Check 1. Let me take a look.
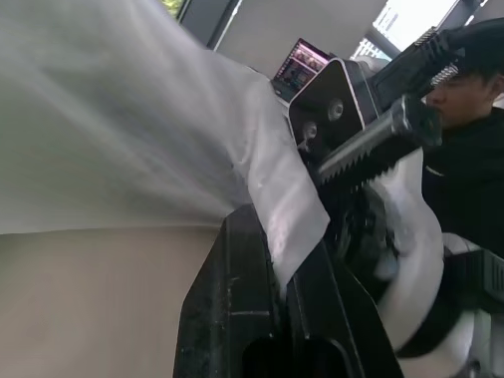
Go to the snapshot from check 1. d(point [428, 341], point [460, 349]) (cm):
1.2
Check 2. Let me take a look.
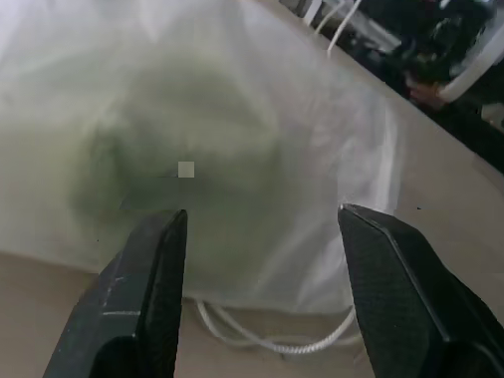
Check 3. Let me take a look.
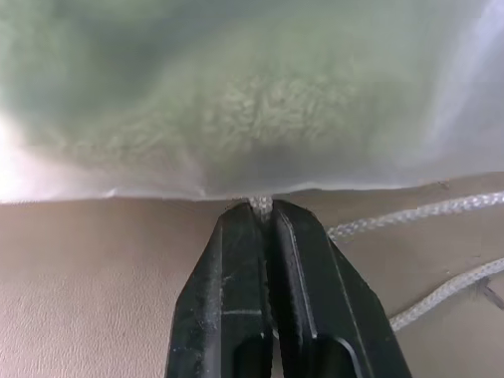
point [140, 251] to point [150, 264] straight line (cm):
0.4
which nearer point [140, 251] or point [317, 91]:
point [317, 91]
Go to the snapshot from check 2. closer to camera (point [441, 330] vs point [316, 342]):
point [441, 330]
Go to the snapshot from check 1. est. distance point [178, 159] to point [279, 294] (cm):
4.6
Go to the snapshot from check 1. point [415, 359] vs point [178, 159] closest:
point [178, 159]
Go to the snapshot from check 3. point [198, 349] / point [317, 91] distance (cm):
4.8
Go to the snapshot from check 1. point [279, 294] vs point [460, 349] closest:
point [279, 294]
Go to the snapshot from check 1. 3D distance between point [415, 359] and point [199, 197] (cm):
10.5
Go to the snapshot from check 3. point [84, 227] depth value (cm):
10.4
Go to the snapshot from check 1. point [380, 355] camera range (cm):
5.8
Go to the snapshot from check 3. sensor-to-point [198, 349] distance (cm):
5.8
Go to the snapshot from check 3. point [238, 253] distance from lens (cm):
7.0
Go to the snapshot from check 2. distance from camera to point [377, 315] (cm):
7.9
